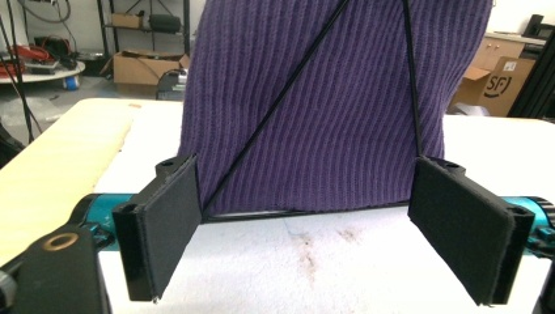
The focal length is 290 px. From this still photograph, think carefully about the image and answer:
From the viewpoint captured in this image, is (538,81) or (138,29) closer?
(538,81)

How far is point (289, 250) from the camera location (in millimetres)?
187

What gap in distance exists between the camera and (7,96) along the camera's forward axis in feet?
6.647

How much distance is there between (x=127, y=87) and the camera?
2.379m

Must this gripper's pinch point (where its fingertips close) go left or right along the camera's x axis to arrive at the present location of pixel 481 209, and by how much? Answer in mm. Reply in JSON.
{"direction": "right", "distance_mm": 43}

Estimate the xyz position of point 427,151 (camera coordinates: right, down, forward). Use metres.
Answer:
(0.117, -0.005, 0.222)

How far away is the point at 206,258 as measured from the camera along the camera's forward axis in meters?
0.173

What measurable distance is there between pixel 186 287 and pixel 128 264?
9.8 cm

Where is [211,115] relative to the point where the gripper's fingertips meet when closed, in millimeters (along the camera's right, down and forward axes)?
(-49, -32, 53)

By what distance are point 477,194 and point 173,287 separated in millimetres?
148

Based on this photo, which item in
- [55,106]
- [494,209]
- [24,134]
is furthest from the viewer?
[55,106]

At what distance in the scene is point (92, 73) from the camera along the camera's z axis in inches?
106.15

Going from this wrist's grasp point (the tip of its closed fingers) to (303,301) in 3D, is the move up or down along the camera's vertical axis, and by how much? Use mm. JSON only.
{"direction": "down", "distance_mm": 72}

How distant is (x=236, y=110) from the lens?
17.0cm

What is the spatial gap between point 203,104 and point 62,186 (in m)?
0.176

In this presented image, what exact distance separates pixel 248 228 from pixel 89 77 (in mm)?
3127

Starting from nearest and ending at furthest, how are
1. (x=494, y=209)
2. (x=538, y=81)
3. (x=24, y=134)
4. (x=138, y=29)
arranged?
(x=494, y=209)
(x=538, y=81)
(x=24, y=134)
(x=138, y=29)

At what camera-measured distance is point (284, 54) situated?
6.32 inches

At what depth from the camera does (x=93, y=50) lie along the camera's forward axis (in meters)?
2.758

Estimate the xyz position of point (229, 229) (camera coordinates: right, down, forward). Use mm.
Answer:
(-33, 51, 197)

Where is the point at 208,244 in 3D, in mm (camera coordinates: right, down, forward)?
(-45, 56, 184)

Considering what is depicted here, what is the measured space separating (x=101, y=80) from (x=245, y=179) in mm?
3019

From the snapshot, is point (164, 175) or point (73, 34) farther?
point (73, 34)

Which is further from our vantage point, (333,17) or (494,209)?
(333,17)

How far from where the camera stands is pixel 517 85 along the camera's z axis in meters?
2.591

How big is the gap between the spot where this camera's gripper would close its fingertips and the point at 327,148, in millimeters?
99

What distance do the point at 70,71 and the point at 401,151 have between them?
2.827m
